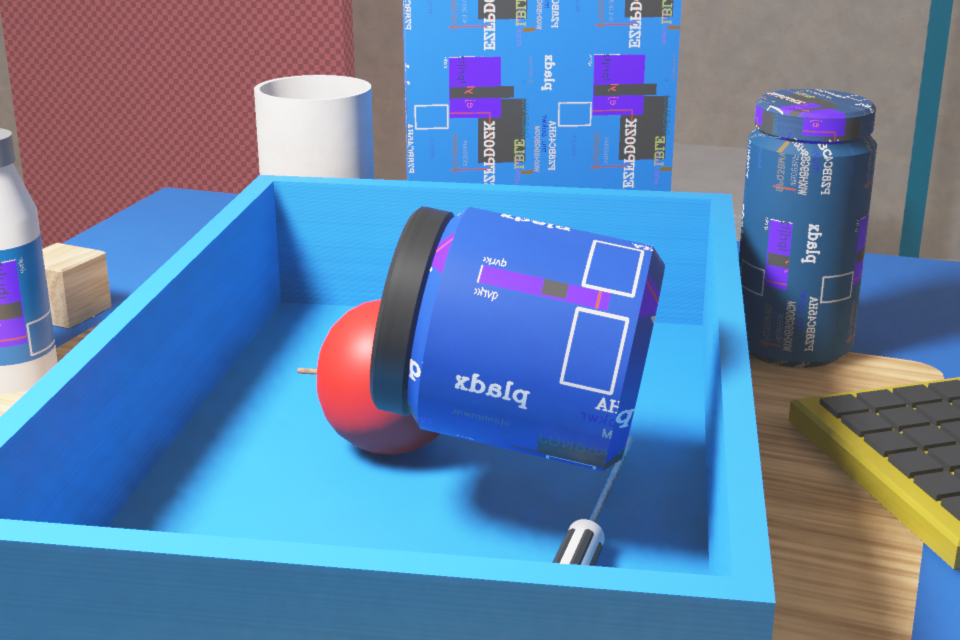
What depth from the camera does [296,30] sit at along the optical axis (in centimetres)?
251.8

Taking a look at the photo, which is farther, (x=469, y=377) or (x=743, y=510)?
(x=469, y=377)

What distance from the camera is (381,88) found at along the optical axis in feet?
11.918

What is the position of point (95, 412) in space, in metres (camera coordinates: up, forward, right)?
(-0.036, 0.509, -0.149)

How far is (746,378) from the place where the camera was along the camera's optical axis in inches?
19.13

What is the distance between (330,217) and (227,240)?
8.8cm

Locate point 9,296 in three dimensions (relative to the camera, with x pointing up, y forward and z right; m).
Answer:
(0.011, 0.630, -0.226)

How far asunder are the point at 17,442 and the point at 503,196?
0.330m

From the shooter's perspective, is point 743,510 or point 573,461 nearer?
point 743,510

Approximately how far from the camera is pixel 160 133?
269.0 cm

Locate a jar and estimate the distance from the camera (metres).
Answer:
[805,224], 0.640 metres

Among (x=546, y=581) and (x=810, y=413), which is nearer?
(x=546, y=581)

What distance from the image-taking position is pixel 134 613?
38.6 centimetres

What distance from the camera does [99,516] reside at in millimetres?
518

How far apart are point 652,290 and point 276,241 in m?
0.321

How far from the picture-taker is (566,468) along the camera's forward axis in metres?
0.571

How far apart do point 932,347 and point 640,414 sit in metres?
0.187

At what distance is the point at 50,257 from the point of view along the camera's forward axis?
72.8 cm
